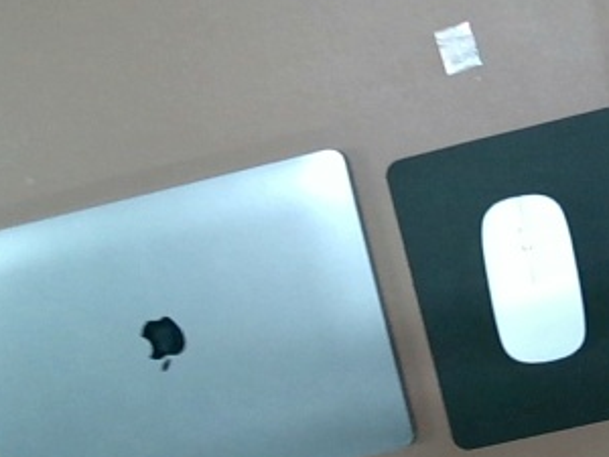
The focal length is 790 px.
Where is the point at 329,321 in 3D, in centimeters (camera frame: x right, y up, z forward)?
(1.9, -6.4, 54.4)

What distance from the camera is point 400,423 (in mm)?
539

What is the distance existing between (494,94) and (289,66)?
14.0 centimetres

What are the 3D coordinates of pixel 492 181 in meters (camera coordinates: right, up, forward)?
(0.126, 0.031, 0.518)

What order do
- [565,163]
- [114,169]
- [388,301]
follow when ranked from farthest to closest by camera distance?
[114,169] > [388,301] > [565,163]

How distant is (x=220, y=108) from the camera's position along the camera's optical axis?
1.837 feet

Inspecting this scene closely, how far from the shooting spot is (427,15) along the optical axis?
51.8 centimetres

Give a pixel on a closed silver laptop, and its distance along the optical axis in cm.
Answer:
(181, 330), 57.0 cm

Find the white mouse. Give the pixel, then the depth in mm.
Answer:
(532, 281), 512 mm

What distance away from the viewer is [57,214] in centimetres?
59.7

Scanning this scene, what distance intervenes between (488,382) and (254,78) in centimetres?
26.3

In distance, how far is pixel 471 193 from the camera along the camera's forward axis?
522mm

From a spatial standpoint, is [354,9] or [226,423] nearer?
[354,9]

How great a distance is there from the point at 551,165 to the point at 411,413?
19.6 cm

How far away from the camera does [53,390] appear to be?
23.63 inches

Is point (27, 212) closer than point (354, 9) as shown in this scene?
No

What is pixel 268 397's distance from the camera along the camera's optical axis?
22.04 inches

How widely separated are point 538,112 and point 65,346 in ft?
1.210

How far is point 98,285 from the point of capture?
583mm
